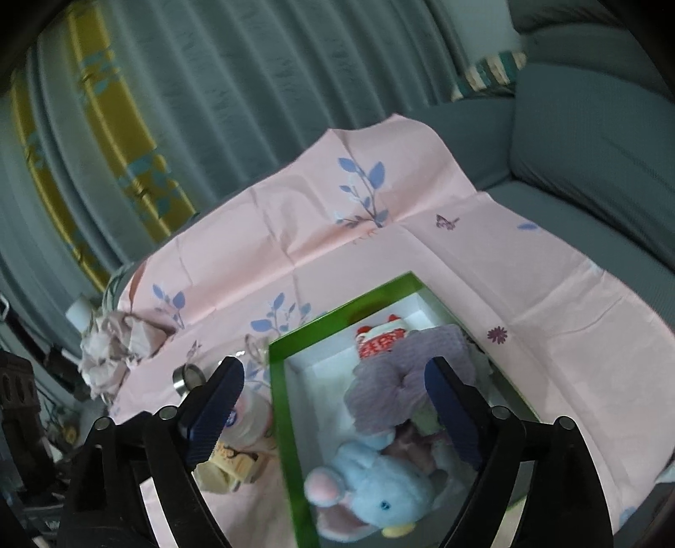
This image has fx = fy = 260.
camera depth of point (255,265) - 600 mm
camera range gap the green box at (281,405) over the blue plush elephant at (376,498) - 108 mm
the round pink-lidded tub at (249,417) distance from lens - 202 mm
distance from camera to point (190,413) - 70 mm
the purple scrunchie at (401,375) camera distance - 197 mm
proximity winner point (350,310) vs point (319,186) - point (350,310)
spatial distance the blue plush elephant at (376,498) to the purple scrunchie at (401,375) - 102 mm
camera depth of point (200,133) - 771 mm
